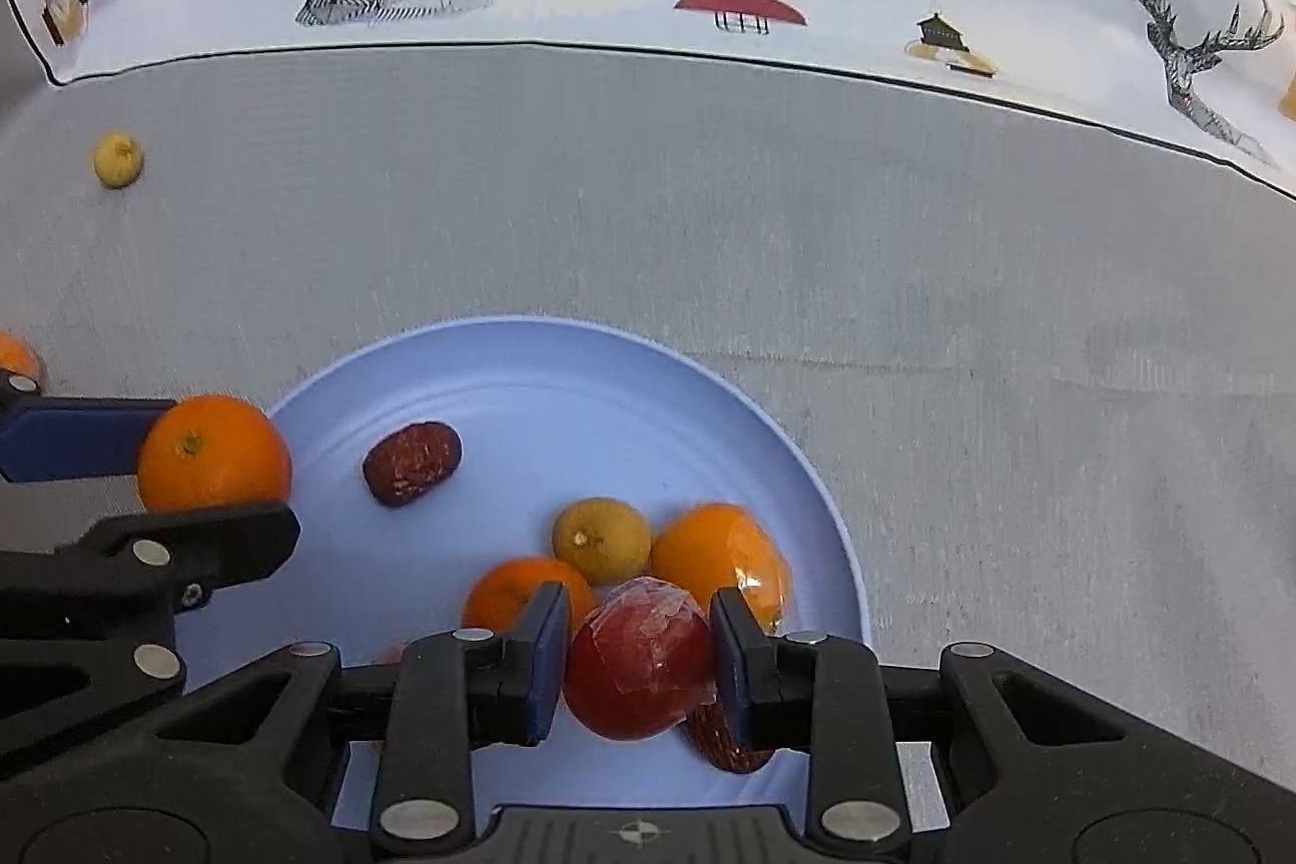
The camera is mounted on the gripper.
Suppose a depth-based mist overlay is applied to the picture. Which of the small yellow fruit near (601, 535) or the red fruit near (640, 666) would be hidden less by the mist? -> the red fruit
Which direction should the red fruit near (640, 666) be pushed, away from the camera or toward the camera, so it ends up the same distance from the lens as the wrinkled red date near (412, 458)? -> away from the camera
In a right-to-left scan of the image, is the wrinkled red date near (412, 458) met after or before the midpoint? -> after
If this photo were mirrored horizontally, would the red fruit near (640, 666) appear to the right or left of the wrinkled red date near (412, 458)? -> left
